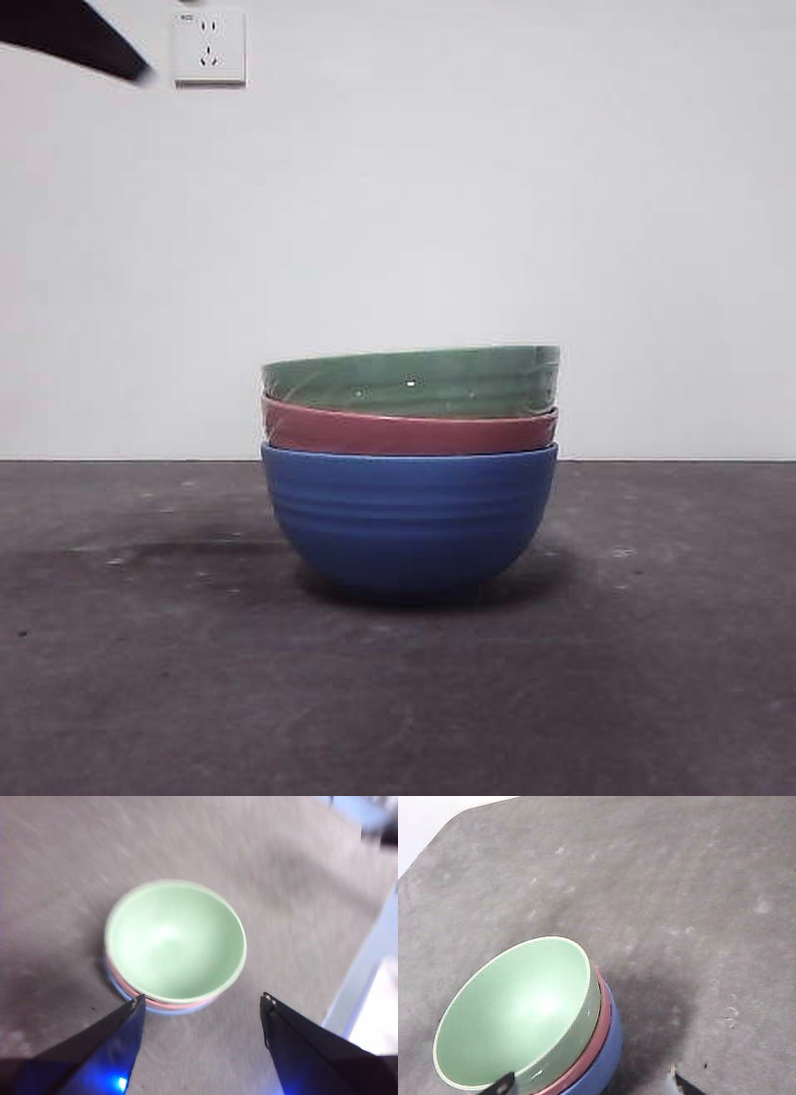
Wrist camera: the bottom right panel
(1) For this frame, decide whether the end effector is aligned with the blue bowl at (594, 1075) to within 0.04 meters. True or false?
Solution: false
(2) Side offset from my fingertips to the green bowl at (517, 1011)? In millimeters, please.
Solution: left: 73 millimeters
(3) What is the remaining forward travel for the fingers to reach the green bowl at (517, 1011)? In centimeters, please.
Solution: 27.8 centimeters
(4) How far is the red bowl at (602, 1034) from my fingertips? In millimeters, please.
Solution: 201 millimeters
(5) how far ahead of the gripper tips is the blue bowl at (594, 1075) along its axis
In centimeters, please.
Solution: 17.9 centimeters
